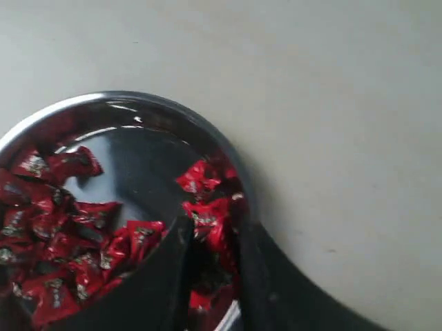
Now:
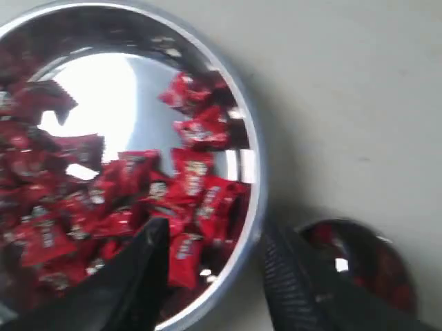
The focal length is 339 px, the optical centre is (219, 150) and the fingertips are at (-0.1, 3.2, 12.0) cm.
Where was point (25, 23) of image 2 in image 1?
[72, 106]
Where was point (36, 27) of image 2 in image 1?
[80, 108]
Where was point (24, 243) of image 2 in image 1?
[34, 301]
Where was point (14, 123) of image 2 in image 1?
[42, 185]
